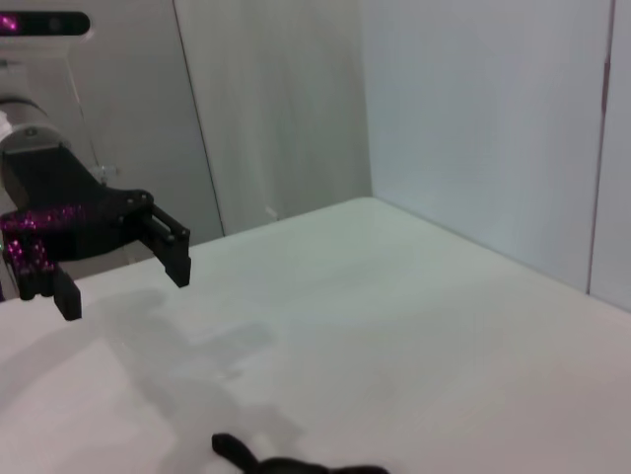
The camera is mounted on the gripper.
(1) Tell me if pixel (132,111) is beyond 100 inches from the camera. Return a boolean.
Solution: False
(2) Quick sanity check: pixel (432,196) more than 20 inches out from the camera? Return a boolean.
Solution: True
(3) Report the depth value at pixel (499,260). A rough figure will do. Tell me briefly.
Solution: It's 26 inches away.
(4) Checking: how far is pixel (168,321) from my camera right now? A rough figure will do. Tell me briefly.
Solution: Depth: 24 inches.
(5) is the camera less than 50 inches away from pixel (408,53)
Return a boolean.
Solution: True
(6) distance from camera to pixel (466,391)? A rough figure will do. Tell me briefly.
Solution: Roughly 19 inches from the viewpoint.
